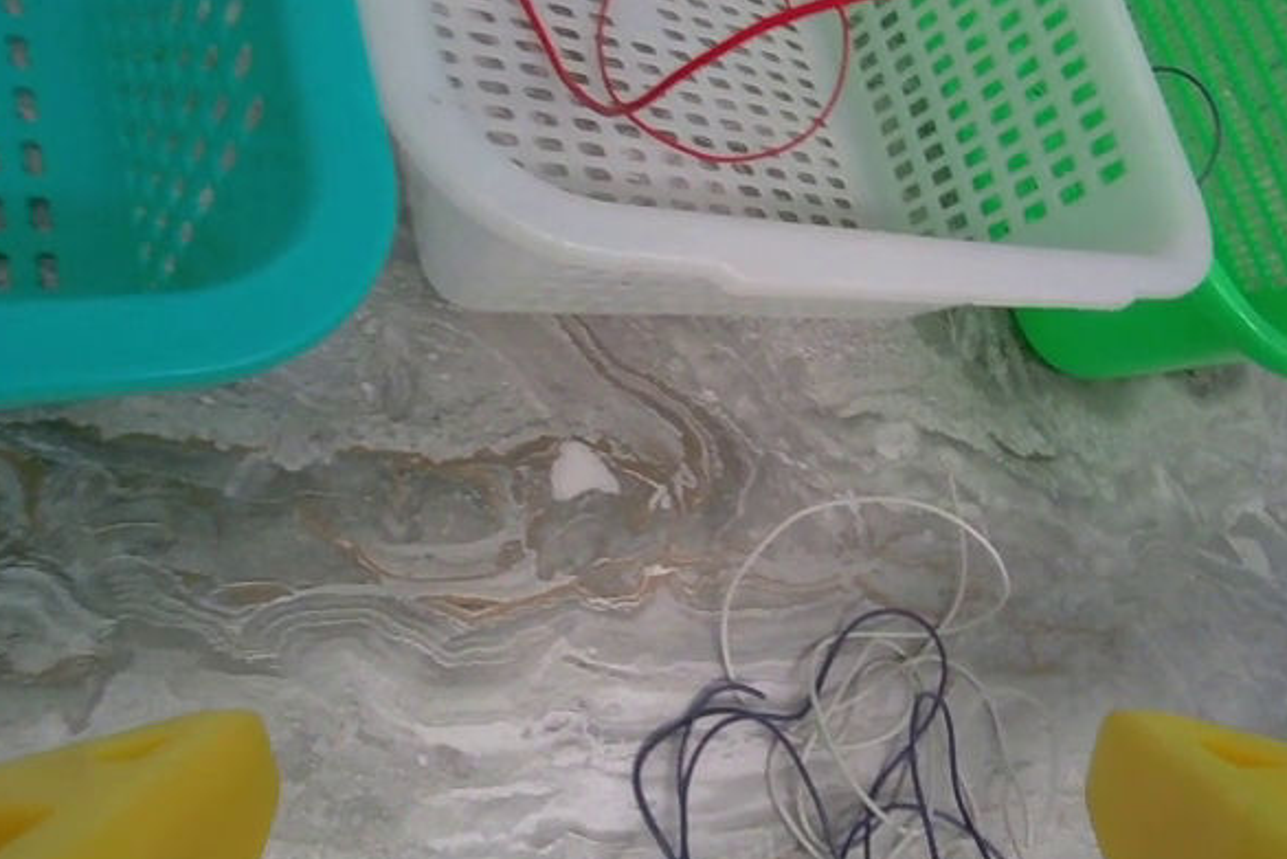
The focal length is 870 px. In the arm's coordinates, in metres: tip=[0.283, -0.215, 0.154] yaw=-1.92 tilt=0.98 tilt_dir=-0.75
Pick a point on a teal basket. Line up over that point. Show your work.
Teal basket: at (176, 194)
Going straight down, the gripper lands at: (389, 792)
Offset right in the image ≈ -0.071 m
Offset up in the image ≈ 0.115 m
Image right, in the arm's axes = (cos(yaw), sin(yaw)) = (cos(-1.92), sin(-1.92)) = (-0.342, -0.940)
Image up, in the arm's axes = (-sin(yaw), cos(yaw)) = (0.940, -0.342)
Move = offset right × image right + offset up × image up = -0.071 × (-0.342, -0.940) + 0.115 × (0.940, -0.342) = (0.132, 0.027) m
Target = tip + move = (0.283, -0.215) + (0.132, 0.027) = (0.415, -0.188) m
Length of the move = √(0.132² + 0.027²) = 0.135 m
Lined up before moving (within 0.02 m)? 0.135 ≥ 0.02, so no
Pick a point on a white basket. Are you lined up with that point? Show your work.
White basket: at (1000, 165)
Going straight down, the gripper lands at: (389, 792)
Offset right in the image ≈ 0.179 m
Offset up in the image ≈ 0.215 m
Image right, in the arm's axes = (cos(yaw), sin(yaw)) = (cos(-1.92), sin(-1.92)) = (-0.342, -0.940)
Image up, in the arm's axes = (-sin(yaw), cos(yaw)) = (0.940, -0.342)
Move = offset right × image right + offset up × image up = 0.179 × (-0.342, -0.940) + 0.215 × (0.940, -0.342) = (0.141, -0.242) m
Target = tip + move = (0.283, -0.215) + (0.141, -0.242) = (0.424, -0.457) m
Length of the move = √(0.141² + (-0.242)²) = 0.280 m
Lined up (within 0.02 m)? 0.280 ≥ 0.02, so no
